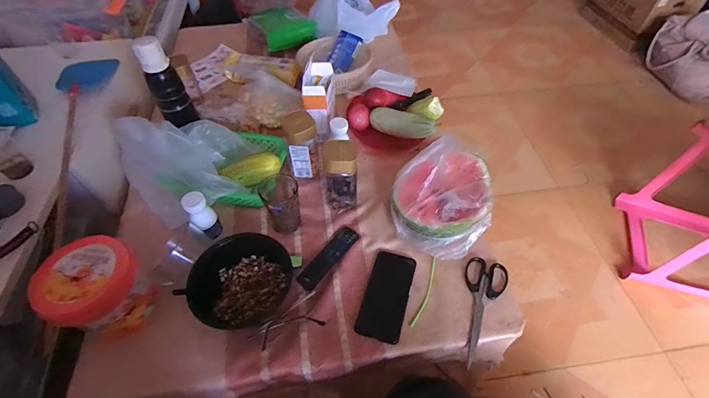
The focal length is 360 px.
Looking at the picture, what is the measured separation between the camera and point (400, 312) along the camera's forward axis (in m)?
0.617

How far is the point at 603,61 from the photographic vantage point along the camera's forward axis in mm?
1762

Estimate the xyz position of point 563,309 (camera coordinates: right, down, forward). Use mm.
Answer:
(608, 320, 1052)

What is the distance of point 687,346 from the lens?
1.015 metres

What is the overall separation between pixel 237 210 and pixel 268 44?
0.615 m

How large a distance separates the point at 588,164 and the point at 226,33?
1413 mm

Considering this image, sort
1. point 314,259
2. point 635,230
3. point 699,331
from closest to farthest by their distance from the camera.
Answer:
point 314,259, point 699,331, point 635,230

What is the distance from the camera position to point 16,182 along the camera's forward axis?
0.669m

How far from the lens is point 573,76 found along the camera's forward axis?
1729 mm

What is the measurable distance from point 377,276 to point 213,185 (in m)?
0.351

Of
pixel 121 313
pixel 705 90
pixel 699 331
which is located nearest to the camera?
pixel 121 313

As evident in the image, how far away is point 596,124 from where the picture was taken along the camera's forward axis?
136.9 cm

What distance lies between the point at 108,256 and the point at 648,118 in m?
1.616

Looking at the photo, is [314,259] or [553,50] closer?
[314,259]

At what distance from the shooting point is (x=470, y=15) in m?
2.367

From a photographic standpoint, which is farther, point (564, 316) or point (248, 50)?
point (248, 50)

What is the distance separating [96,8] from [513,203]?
1.450 meters

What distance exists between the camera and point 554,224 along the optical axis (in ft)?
4.197

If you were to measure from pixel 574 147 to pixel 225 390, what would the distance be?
1424mm

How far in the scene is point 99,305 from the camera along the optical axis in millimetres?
526

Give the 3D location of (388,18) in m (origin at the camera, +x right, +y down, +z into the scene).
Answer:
(0.107, -0.575, 1.153)

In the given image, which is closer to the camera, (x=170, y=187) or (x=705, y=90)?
(x=170, y=187)

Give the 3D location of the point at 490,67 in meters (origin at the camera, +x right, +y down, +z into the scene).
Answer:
(0.688, -0.667, 1.829)
